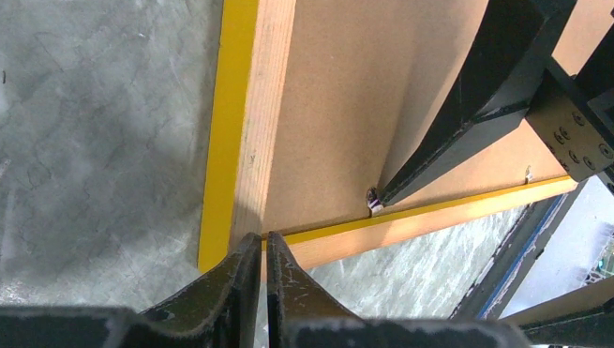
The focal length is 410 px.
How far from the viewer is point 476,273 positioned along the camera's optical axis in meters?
0.391

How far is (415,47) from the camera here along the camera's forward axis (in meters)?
0.198

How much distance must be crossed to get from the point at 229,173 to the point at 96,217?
1.81 inches

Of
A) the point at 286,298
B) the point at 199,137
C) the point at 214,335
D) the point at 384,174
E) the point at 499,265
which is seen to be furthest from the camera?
the point at 499,265

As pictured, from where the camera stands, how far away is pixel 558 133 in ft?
0.600

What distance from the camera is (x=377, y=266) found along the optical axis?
0.852ft

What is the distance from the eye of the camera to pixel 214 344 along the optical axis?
2.29 inches

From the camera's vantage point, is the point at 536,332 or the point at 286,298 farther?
the point at 536,332

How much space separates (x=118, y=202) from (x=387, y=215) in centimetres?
14.2

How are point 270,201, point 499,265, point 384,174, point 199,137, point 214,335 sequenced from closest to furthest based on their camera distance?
point 214,335, point 199,137, point 270,201, point 384,174, point 499,265

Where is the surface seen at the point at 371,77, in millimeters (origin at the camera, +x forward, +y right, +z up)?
(183, 28, 42)

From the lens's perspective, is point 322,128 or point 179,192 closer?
point 179,192

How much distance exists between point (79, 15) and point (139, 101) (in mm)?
29

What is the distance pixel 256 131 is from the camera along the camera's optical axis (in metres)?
0.136

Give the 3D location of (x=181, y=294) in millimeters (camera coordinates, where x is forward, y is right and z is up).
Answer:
(86, -28, -26)

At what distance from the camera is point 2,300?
0.114 meters

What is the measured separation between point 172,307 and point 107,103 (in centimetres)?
7.1

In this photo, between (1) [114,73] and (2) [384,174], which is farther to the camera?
(2) [384,174]

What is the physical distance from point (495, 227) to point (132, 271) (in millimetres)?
339

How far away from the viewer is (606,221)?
764mm

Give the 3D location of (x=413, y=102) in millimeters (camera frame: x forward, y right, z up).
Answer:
(211, 54, 36)

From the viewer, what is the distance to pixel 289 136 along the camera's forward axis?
161 millimetres

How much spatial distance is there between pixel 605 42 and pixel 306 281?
135mm
